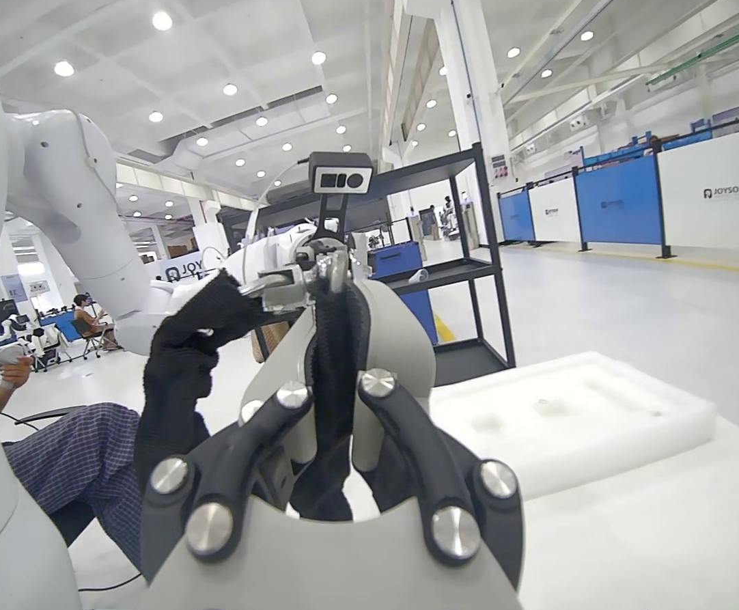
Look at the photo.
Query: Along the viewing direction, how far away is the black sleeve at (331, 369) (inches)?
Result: About 4.5 inches.
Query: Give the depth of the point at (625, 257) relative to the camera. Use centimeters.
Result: About 373.2 centimeters.
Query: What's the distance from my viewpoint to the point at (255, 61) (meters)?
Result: About 4.917 meters.
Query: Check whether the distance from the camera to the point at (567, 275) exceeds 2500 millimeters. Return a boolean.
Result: True
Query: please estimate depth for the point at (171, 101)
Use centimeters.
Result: About 512.6 centimeters.
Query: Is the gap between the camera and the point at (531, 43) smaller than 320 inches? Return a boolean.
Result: True
